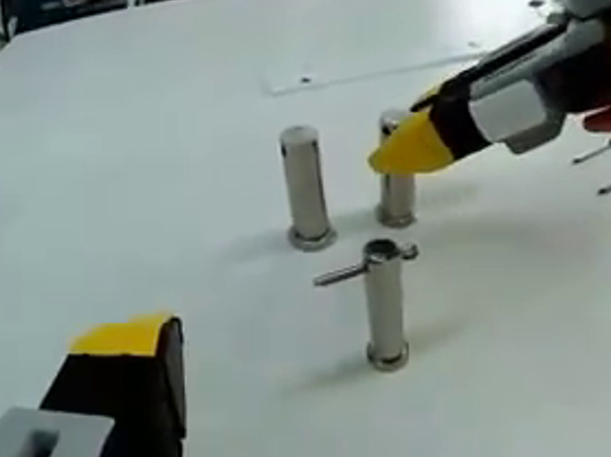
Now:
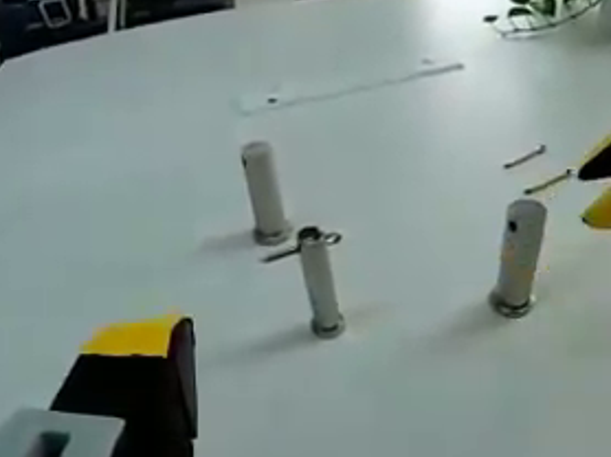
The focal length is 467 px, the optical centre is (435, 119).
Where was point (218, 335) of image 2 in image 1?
[254, 363]
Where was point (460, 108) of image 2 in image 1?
hidden
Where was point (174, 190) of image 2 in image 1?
[194, 179]
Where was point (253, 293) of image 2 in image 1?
[292, 309]
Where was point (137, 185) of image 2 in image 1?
[151, 172]
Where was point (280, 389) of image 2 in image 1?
[331, 436]
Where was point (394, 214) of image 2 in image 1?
[455, 214]
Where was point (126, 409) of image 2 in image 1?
on the gripper
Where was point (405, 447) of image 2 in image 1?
out of view
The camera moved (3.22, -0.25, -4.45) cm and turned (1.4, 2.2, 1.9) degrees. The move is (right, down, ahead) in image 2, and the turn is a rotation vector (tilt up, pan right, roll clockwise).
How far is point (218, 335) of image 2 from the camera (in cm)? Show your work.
In image 1: (254, 363)
Lens distortion: too large to triangulate
Estimated depth ≈ 20.9 cm
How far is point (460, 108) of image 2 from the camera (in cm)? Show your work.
In image 1: hidden, so can't triangulate
Estimated depth ≈ 49.1 cm
